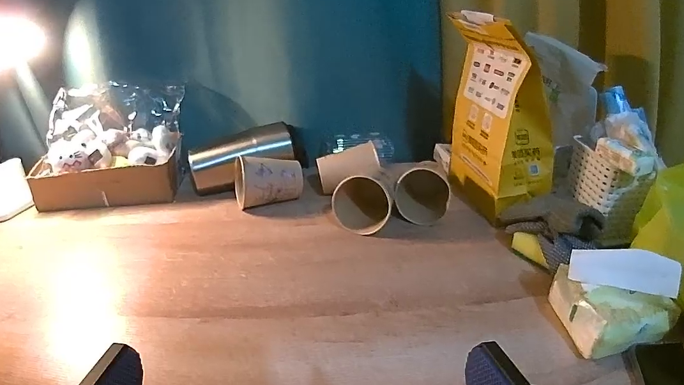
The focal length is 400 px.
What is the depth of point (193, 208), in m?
0.550
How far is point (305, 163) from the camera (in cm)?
62.4
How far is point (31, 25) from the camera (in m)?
0.462
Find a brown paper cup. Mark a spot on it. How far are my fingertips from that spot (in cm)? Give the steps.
Where the fingertips would meet: pixel (307, 340), depth ≈ 12.9 cm
Brown paper cup: pixel (262, 179), depth ≈ 50.9 cm
Ahead = object depth − fingertip depth = 50.9 − 12.9 = 38.0 cm
Right of the fingertips ≈ -5.6 cm
Down from the fingertips ≈ -10.5 cm
Distance = √(ahead² + right² + down²) = √(38.0² + (-5.6)² + (-10.5)²) = 39.8 cm
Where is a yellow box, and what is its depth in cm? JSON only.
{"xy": [502, 147], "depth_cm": 41.7}
